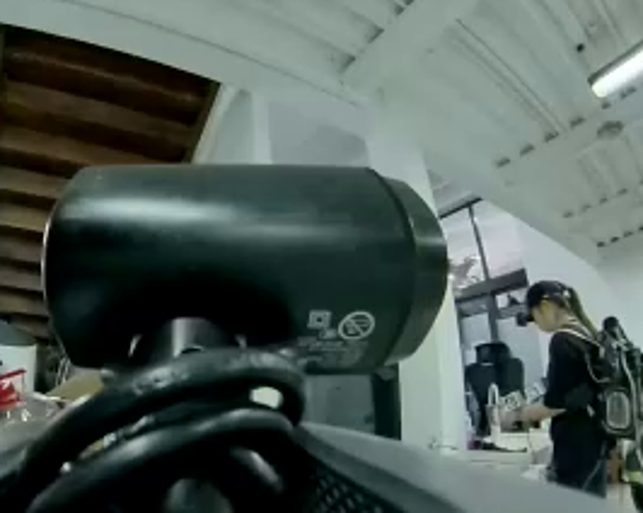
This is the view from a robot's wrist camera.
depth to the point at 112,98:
173.2cm
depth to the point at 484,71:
228.3cm
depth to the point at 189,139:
206.2cm
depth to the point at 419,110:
255.3cm
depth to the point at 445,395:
173.6cm
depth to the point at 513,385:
267.9cm
